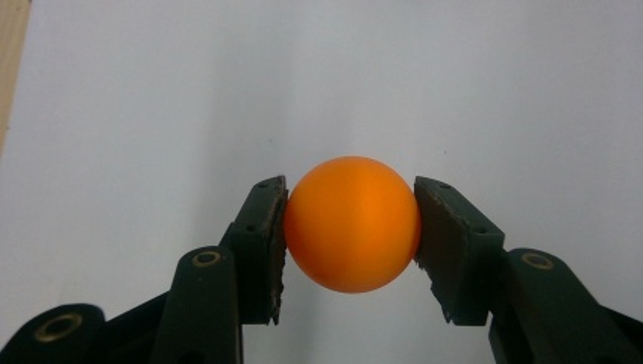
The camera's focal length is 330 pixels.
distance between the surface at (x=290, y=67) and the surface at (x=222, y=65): 0.057 m
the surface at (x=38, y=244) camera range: 0.276 m
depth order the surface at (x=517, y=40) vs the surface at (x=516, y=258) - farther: the surface at (x=517, y=40)
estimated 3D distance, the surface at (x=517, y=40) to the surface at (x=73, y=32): 0.366 m
